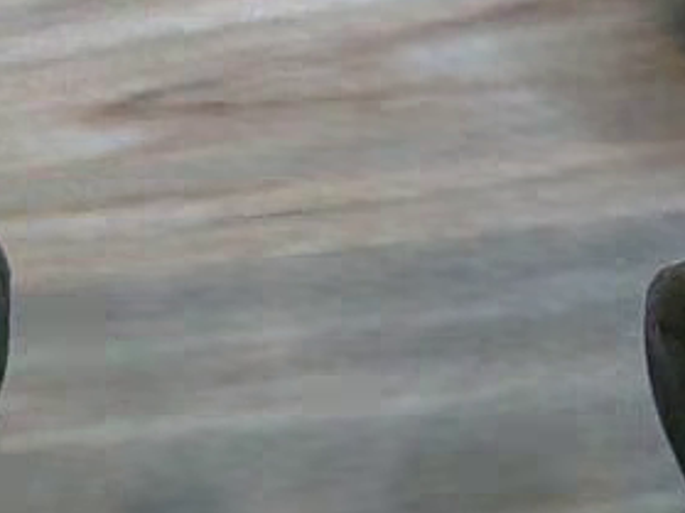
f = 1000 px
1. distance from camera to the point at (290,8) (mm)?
~245 mm
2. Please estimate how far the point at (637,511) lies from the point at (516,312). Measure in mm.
~38 mm
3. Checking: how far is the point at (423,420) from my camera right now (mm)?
~139 mm
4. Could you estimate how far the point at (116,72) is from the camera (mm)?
~231 mm
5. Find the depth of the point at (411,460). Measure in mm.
~135 mm
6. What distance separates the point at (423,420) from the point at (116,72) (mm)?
~130 mm
